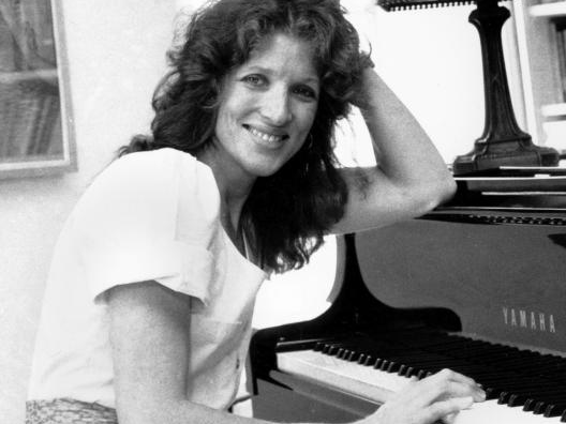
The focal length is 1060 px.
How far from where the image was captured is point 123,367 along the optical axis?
1146 mm

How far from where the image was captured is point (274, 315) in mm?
3400

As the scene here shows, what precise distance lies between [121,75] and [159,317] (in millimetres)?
1736

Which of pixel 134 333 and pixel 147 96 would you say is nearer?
pixel 134 333

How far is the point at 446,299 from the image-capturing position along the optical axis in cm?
176

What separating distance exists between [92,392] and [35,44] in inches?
56.4

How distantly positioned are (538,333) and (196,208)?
23.7 inches

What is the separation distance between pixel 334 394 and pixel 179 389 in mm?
568

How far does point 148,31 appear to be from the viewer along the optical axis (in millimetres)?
2890

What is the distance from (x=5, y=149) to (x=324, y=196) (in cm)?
110

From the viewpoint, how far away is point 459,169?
1.88 meters

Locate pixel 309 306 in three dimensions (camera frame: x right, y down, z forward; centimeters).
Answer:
(9, 31, 346)

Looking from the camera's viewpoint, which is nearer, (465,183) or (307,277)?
(465,183)

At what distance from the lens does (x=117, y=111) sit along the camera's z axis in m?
2.78

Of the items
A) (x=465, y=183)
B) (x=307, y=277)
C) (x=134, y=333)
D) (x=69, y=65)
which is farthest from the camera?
(x=307, y=277)

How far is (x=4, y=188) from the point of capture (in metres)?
2.48

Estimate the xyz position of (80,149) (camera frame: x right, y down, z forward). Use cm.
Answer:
(-50, -16, 268)

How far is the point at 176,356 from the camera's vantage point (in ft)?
3.81

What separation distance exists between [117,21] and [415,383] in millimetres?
1748

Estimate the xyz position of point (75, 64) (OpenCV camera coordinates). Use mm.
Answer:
(-513, -366, 2661)

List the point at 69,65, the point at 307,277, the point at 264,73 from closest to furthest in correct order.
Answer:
the point at 264,73, the point at 69,65, the point at 307,277

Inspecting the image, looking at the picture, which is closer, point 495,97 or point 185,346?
point 185,346

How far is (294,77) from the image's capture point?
142 centimetres
